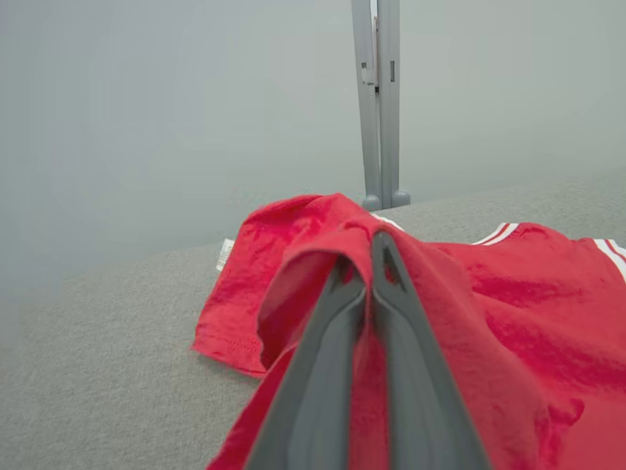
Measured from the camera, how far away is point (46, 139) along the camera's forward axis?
59.0 centimetres

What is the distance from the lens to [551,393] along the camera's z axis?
179 millimetres

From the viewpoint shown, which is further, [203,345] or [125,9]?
[125,9]

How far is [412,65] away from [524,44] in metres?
0.224

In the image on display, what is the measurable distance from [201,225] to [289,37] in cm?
38.8

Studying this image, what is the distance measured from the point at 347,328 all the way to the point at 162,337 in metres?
0.251

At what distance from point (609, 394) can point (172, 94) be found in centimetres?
65.2

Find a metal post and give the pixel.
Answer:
(377, 100)

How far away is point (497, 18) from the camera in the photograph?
1.774 feet

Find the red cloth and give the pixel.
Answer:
(481, 332)

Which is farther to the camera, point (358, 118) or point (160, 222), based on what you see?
point (160, 222)

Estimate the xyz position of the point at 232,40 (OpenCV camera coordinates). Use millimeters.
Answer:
(-125, -306, 535)

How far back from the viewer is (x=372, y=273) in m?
0.084

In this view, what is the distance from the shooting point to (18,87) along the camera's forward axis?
0.544 metres

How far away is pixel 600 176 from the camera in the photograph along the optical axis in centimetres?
41.7

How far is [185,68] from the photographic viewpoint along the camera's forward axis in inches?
21.67

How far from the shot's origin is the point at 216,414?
217 mm

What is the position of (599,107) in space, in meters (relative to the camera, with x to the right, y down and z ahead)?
(0.630, -0.282, 0.646)

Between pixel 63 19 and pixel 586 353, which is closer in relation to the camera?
pixel 586 353
